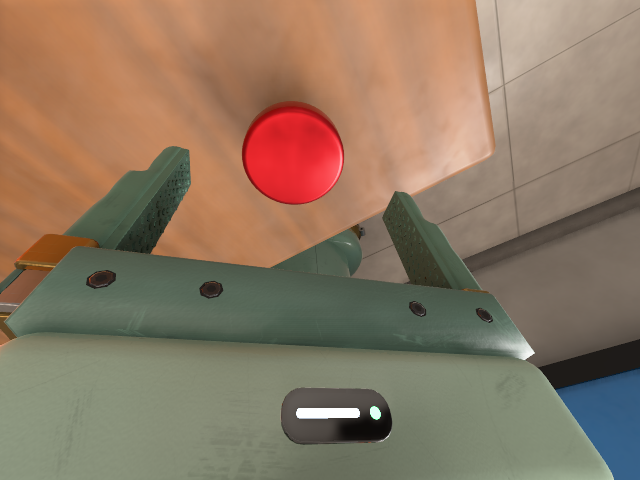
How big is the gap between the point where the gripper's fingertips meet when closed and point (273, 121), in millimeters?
48

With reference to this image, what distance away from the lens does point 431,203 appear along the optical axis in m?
1.255

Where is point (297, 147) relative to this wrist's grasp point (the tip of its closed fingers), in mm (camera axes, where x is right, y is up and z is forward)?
(-2, 31, 25)

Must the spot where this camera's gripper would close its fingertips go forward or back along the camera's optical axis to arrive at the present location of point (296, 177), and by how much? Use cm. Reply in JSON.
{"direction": "forward", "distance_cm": 3.9}

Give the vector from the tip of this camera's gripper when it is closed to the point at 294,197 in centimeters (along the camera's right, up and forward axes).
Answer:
(-0.6, 0.2, 5.0)

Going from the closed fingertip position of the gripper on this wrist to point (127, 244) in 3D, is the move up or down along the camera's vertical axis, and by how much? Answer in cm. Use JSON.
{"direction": "down", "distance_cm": 3.1}

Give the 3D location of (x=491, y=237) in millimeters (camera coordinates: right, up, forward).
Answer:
(919, 13, 1434)

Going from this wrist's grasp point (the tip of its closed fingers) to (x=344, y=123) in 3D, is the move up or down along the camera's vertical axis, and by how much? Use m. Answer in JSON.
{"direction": "up", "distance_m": 0.071}

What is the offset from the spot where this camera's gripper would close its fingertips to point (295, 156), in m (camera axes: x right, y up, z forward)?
(-0.004, 0.026, 0.029)

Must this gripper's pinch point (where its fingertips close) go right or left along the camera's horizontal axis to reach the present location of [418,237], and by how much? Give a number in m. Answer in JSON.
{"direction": "right", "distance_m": 0.059}

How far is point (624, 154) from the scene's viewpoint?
117.1 cm

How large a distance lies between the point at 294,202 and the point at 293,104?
6.7 cm

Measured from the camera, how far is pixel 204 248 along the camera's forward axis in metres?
0.308

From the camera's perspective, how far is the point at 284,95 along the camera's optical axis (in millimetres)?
213

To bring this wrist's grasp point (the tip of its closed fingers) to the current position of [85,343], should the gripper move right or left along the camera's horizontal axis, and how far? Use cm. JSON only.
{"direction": "left", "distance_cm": 2.6}

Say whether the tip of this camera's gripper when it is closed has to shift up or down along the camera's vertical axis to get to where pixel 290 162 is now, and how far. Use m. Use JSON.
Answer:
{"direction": "up", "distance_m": 0.023}

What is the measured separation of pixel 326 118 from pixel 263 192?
0.219 ft

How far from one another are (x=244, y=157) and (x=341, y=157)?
0.213ft

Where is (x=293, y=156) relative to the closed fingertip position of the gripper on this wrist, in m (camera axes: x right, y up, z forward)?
(-0.005, 0.026, 0.029)

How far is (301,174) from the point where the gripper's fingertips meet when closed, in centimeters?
4.2
